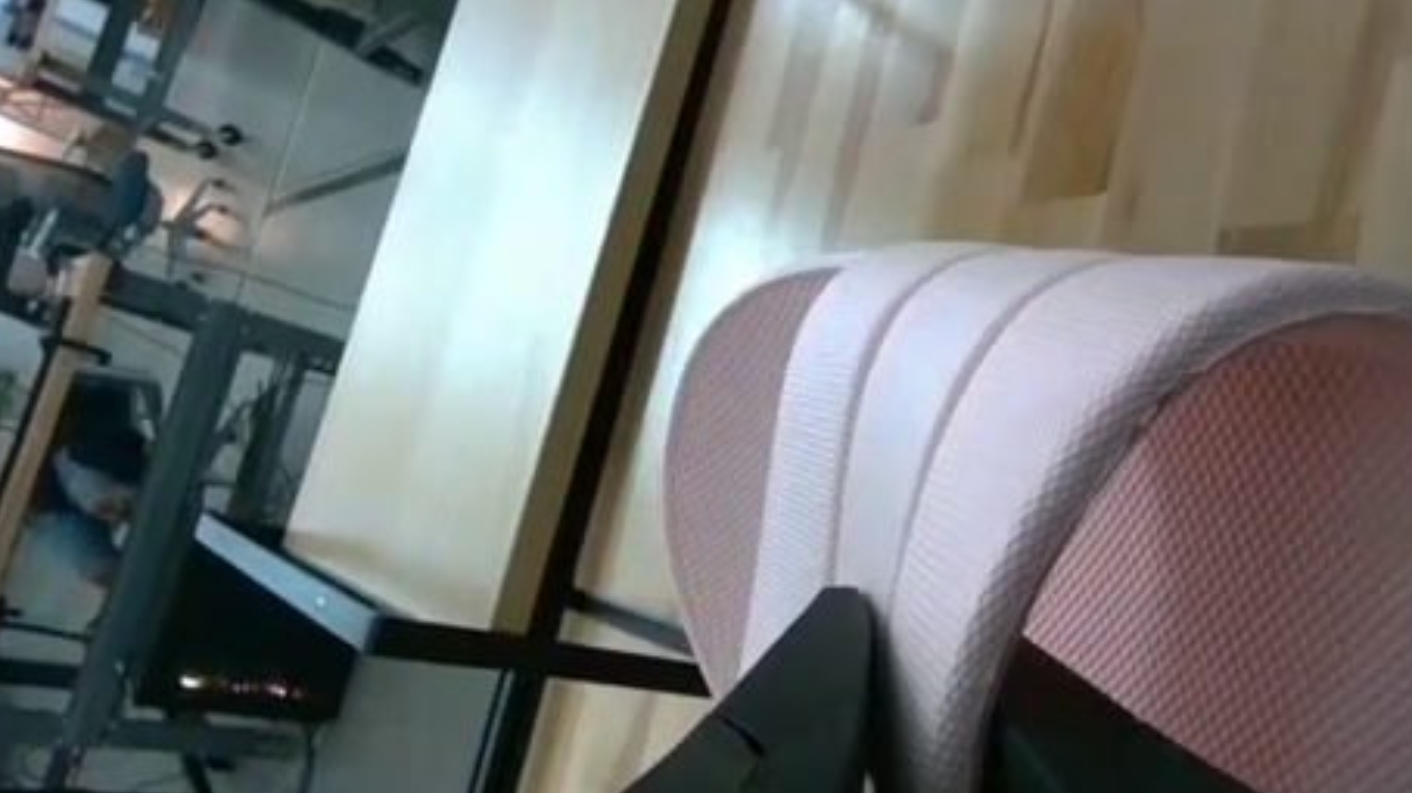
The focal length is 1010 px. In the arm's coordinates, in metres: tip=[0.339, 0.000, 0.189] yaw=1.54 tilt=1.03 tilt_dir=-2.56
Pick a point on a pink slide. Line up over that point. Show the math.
Pink slide: at (1401, 539)
Where the gripper would land: (1152, 710)
Offset right in the image: about 0.038 m
Offset up in the image: about 0.016 m
Image right, in the arm's axes = (cos(yaw), sin(yaw)) = (cos(1.54), sin(1.54)) = (0.031, 1.000)
Image up, in the arm's axes = (-sin(yaw), cos(yaw)) = (-1.000, 0.031)
Move = offset right * image right + offset up * image up = 0.038 * (0.031, 1.000) + 0.016 * (-1.000, 0.031) = (-0.015, 0.038) m
New position = tip + move = (0.339, 0.000) + (-0.015, 0.038) = (0.324, 0.038) m
Distance to move = sqrt((-0.015)^2 + 0.038^2) = 0.041 m
Already lined up (within 0.02 m)? 0.041 >= 0.02, so no
